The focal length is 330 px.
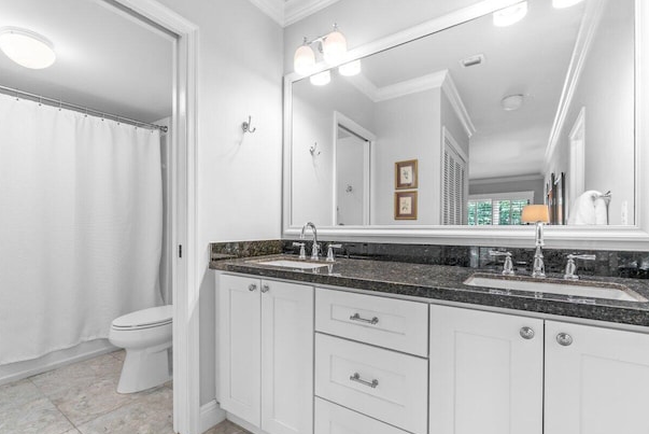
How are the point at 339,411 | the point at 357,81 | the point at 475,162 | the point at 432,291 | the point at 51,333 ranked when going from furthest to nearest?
the point at 51,333 → the point at 357,81 → the point at 475,162 → the point at 339,411 → the point at 432,291

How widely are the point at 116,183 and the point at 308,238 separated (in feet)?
6.17

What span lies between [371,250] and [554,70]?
3.80ft

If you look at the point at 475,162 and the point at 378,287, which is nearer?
the point at 378,287

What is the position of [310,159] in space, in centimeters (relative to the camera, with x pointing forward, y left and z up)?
(213, 9, 37)

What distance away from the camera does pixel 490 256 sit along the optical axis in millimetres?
1507

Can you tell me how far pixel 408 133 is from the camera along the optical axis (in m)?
1.77

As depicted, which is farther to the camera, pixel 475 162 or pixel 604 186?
pixel 475 162

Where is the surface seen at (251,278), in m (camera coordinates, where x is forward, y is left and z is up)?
(1.53, 0.34, -0.29)

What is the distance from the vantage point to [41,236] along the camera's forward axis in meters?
2.36

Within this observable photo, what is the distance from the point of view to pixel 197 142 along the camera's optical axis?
5.40 ft

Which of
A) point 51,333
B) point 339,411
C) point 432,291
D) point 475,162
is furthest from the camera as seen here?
point 51,333

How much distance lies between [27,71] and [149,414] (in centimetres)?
249

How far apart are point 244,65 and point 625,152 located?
73.1 inches

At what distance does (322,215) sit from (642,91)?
1.52 m

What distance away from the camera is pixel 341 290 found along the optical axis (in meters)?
1.25

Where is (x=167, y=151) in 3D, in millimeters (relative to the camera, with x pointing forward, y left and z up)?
(3180, 1530, 639)

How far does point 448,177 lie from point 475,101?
38 centimetres

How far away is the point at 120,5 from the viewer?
4.77 ft

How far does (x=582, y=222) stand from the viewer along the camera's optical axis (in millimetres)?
1343

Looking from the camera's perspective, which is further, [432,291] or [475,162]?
[475,162]

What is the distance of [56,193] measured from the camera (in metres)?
2.44

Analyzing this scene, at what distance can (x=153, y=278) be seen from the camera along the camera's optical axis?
2.99 meters
